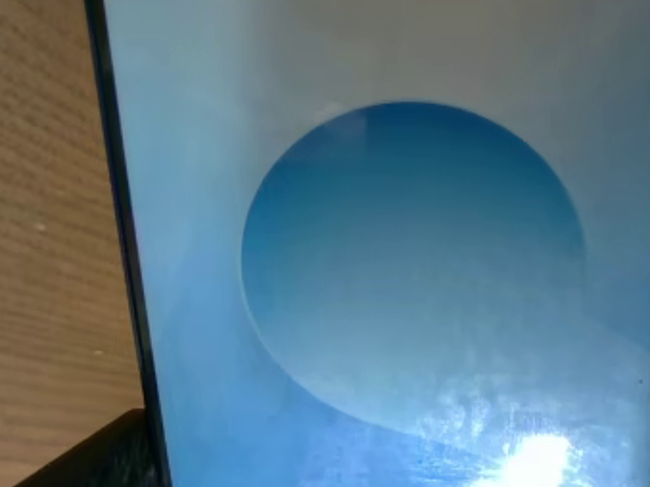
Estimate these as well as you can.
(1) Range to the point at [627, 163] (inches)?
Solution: 3 inches
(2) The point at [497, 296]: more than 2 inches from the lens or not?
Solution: yep
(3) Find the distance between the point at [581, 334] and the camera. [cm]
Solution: 8 centimeters
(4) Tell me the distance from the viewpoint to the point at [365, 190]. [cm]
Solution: 8 centimeters
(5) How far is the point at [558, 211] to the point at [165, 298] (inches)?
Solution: 2 inches
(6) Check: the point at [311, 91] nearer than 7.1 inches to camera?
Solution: yep
